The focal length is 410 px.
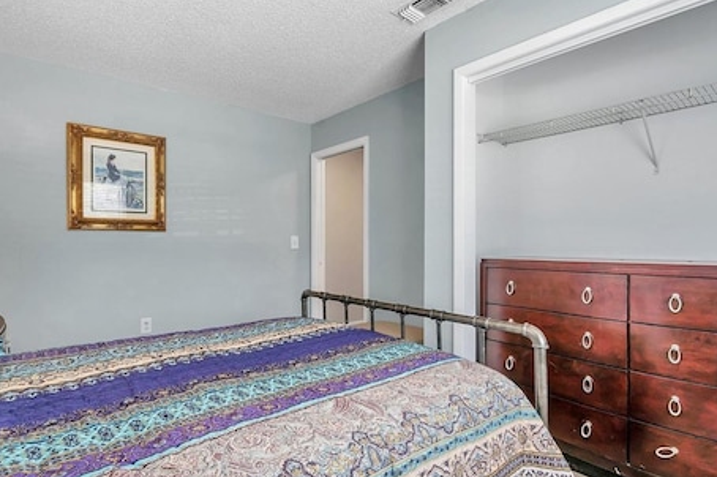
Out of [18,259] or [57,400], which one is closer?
[57,400]

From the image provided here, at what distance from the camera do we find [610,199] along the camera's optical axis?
2.47m

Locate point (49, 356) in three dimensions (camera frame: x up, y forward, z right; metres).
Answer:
(-0.47, 1.57, -1.24)

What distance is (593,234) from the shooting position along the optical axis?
2543 millimetres

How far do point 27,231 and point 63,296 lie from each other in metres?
0.51

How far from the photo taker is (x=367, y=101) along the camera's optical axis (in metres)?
3.74

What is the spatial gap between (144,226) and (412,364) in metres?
2.67

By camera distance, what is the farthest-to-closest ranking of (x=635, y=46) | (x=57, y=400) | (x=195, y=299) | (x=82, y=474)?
(x=195, y=299)
(x=635, y=46)
(x=57, y=400)
(x=82, y=474)

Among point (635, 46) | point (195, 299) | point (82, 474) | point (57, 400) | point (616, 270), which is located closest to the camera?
point (82, 474)

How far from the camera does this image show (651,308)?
185cm

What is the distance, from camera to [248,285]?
384 centimetres

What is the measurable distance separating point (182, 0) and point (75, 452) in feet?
7.12

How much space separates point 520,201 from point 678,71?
3.50ft

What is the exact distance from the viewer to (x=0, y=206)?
104 inches

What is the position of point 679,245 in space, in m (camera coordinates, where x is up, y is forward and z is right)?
(-0.04, 2.22, 1.69)

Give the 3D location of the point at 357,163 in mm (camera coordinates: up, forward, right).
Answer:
(973, 5282, -28)

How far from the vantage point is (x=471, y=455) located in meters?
1.14

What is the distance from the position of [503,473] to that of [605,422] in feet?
3.55

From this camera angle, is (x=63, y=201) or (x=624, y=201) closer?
(x=624, y=201)

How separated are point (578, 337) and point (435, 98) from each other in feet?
5.04

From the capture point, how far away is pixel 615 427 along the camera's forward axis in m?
1.95

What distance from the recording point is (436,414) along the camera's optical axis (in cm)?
114
